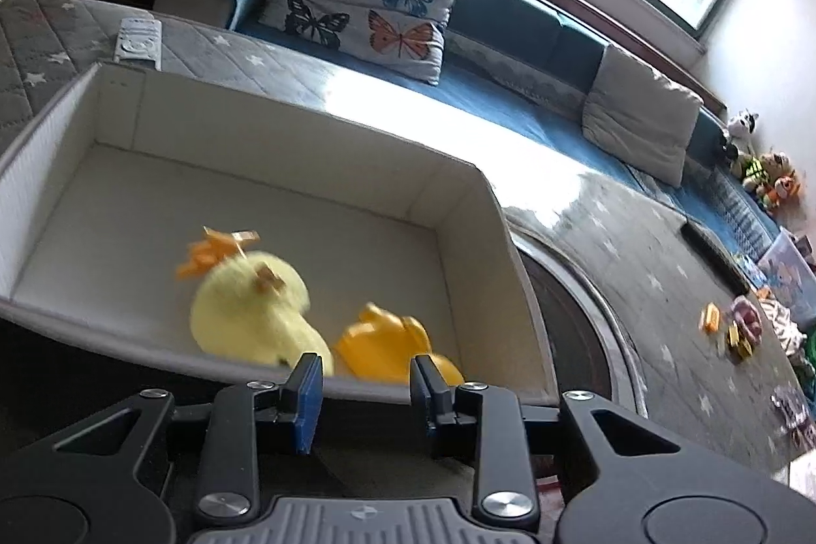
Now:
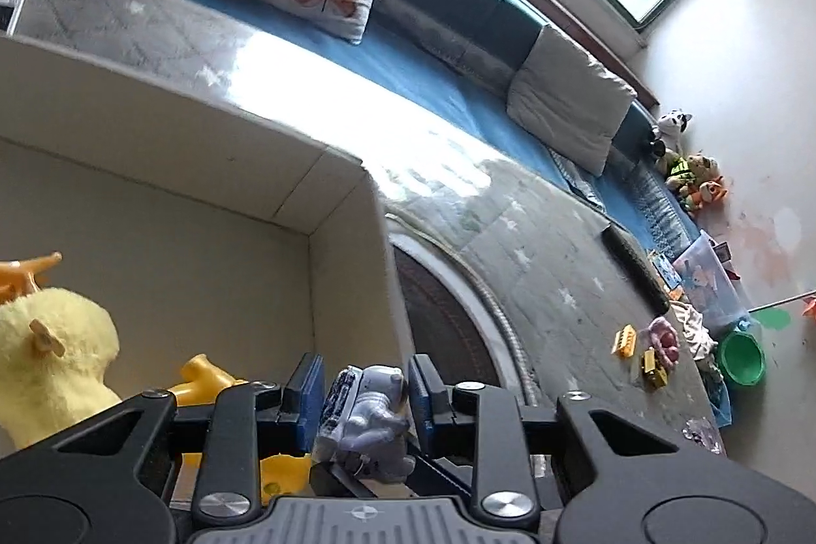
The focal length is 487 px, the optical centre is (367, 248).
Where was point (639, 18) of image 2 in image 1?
[695, 25]
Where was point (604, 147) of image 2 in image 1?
[680, 157]
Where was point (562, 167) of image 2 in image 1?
[642, 182]
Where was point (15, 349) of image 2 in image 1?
[244, 287]
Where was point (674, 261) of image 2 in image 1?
[758, 262]
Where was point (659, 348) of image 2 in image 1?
[742, 324]
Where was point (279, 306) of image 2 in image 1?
[420, 283]
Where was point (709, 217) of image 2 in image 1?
[787, 213]
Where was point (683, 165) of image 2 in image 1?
[757, 165]
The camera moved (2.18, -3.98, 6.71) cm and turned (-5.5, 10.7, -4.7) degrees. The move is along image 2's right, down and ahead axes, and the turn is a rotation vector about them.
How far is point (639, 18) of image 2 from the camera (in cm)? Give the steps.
Match in image 1: (695, 25)
Lens distortion: too large to triangulate
Depth by eye: about 246.4 cm
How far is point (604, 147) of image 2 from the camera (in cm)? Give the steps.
Match in image 1: (680, 157)
Lens distortion: too large to triangulate
Depth by eye: about 193.2 cm
